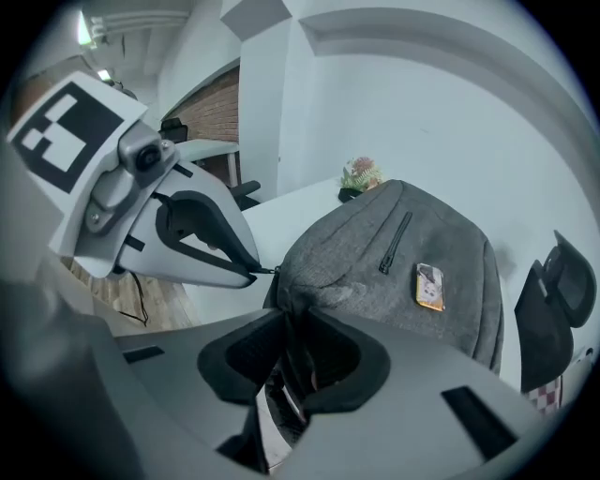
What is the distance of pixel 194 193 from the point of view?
94mm

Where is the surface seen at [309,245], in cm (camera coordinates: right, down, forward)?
(1.1, 0.8, 14.4)

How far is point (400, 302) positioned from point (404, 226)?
13.4 centimetres

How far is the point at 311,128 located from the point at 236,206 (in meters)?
0.788

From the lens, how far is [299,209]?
1.063ft

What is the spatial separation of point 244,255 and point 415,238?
0.259 metres

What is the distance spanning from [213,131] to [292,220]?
162.8 cm

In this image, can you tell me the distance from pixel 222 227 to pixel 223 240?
1.3 cm

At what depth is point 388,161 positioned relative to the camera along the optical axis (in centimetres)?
52.5

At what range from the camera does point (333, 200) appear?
0.380m

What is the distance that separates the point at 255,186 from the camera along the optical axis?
0.696m

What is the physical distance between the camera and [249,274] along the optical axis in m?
0.119

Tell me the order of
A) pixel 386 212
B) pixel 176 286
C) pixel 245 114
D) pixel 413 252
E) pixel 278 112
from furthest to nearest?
1. pixel 176 286
2. pixel 245 114
3. pixel 278 112
4. pixel 386 212
5. pixel 413 252

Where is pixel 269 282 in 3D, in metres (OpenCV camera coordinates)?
(-0.041, 0.062, 0.187)

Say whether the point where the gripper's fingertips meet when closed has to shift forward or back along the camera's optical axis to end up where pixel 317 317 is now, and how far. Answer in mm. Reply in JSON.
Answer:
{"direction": "back", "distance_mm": 20}

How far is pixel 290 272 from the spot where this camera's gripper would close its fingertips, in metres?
0.028

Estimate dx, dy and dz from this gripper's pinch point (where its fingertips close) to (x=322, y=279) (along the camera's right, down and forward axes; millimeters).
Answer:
(28, -13, 23)

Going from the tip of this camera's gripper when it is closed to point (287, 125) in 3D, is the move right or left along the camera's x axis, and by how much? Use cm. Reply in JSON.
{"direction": "left", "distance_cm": 5.2}

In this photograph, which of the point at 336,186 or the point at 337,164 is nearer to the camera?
the point at 336,186

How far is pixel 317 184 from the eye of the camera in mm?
451

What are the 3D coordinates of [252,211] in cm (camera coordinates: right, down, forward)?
(-10.2, -5.7, 29.8)

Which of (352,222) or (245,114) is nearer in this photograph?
(352,222)

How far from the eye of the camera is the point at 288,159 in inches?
28.50

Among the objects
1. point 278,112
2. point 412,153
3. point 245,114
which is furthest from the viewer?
point 245,114

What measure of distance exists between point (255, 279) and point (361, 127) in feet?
2.436

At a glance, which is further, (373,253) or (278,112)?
(278,112)

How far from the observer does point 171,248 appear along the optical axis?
0.254ft
